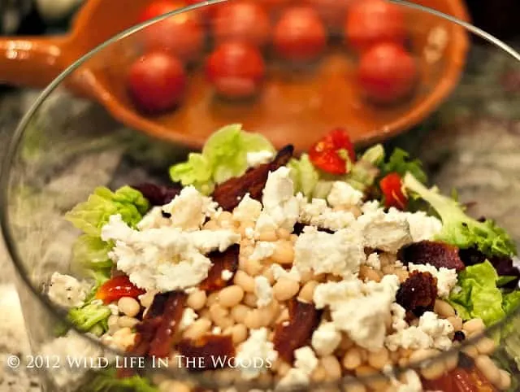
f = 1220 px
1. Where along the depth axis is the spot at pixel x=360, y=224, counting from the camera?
Estimated at 18 inches.
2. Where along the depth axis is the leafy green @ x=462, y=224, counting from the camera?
Estimated at 20 inches.
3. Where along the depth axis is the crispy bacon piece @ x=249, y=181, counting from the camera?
Estimated at 19 inches.
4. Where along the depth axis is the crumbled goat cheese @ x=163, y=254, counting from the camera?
Estimated at 17 inches.
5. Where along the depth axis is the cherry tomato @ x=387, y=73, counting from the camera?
Estimated at 23 inches.
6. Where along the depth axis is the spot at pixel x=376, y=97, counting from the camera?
Estimated at 24 inches.
